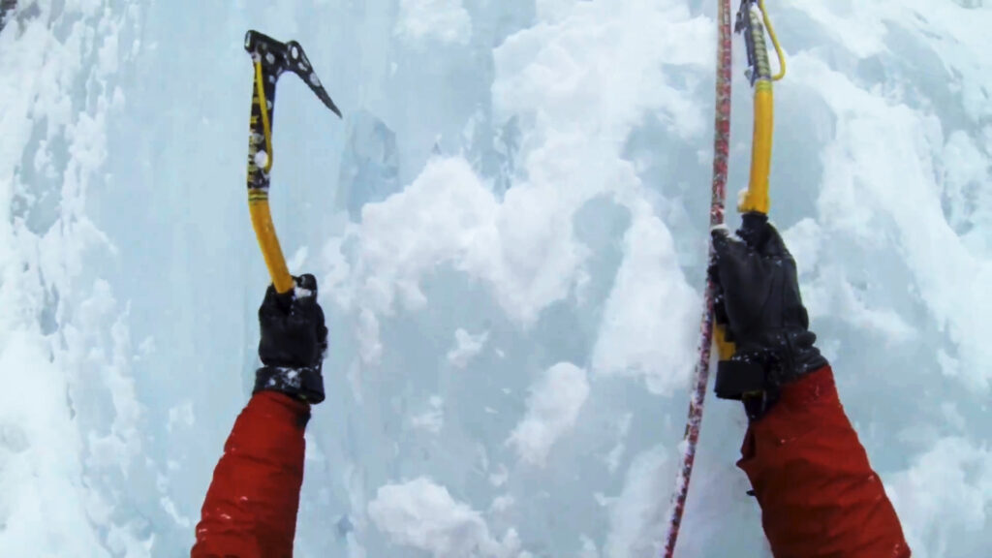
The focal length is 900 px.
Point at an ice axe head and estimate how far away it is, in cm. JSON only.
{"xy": [285, 63], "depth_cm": 131.1}
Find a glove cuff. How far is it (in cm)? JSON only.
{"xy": [292, 383], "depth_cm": 123.0}
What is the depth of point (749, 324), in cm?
119.2
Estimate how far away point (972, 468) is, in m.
1.348
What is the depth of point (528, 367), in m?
1.393
